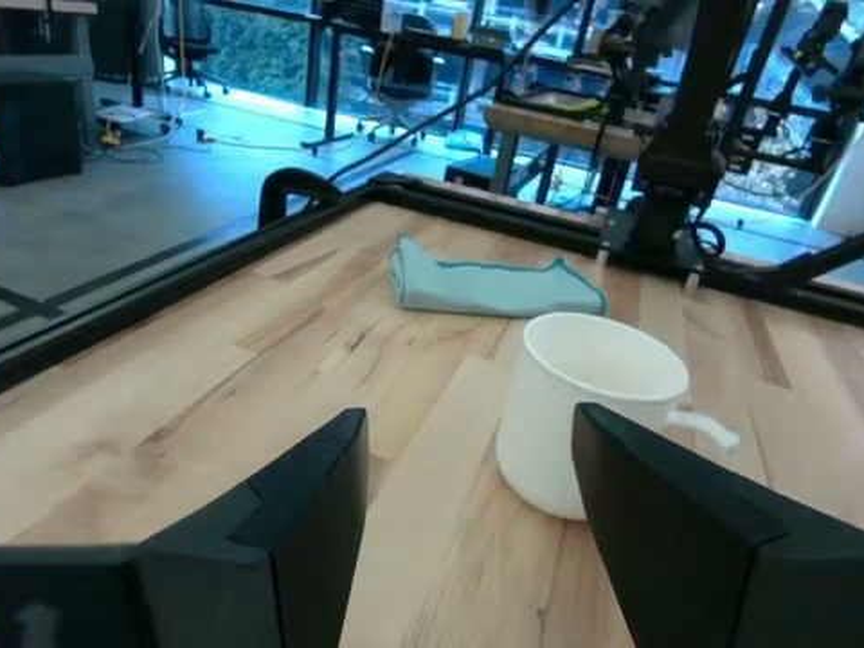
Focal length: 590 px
Question: How should I move, left or right, to get my gripper in line with the white mug near (591, 360)?
Answer: right

Question: what's the forward distance to the white mug near (591, 360) from the fingertips along the gripper's axis
Answer: 8.2 in

Question: Gripper aimed at the cloth near (447, 287), within 2 in?
Answer: no

